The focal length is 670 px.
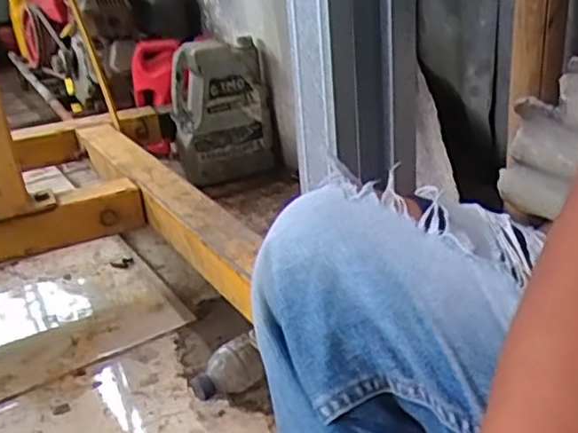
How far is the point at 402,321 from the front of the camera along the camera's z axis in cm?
35.9

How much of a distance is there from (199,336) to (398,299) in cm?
67.6

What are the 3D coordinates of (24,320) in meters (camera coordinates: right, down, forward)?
(-0.428, 0.169, 1.106)

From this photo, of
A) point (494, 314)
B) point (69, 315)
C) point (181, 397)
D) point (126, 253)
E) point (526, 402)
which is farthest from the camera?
point (126, 253)

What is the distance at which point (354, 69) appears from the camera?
741 mm

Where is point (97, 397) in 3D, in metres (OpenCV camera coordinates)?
(-0.253, 0.240, 0.898)

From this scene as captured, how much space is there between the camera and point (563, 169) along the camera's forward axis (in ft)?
2.584

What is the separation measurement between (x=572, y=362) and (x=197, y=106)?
1225mm

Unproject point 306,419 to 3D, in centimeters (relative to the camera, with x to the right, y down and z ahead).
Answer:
(1.1, 12.1, 40.1)

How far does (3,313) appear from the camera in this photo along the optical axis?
1.100 m

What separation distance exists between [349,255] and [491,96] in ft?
2.658

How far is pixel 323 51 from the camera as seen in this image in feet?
2.213

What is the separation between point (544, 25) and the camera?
2.678ft

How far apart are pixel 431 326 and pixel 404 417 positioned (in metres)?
0.062

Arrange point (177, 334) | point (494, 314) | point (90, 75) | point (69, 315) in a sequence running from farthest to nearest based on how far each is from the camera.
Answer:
point (90, 75), point (69, 315), point (177, 334), point (494, 314)

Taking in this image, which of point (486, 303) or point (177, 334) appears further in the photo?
point (177, 334)

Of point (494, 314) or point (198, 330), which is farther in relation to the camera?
point (198, 330)

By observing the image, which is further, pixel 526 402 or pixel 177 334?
pixel 177 334

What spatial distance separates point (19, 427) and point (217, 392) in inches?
9.89

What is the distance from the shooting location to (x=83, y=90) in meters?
1.730

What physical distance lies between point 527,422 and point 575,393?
0.022m

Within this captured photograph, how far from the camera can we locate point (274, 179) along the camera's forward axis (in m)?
1.451

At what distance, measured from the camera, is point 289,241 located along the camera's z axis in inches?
15.74
